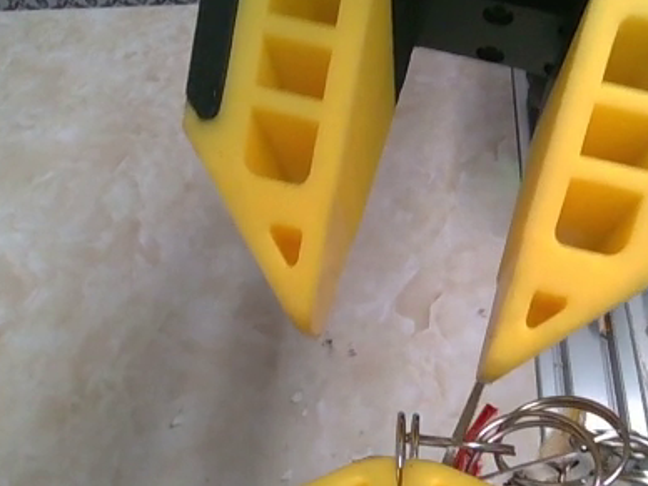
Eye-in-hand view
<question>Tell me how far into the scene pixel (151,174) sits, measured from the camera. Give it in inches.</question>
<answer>~21 inches</answer>
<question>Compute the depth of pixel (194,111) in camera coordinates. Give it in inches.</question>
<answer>~4 inches</answer>
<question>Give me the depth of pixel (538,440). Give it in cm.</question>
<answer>~36 centimetres</answer>
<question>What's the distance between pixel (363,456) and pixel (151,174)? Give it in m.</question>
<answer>~0.29 metres</answer>
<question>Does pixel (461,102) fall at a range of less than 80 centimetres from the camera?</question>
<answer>Yes</answer>
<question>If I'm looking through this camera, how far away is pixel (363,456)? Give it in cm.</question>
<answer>~37 centimetres</answer>
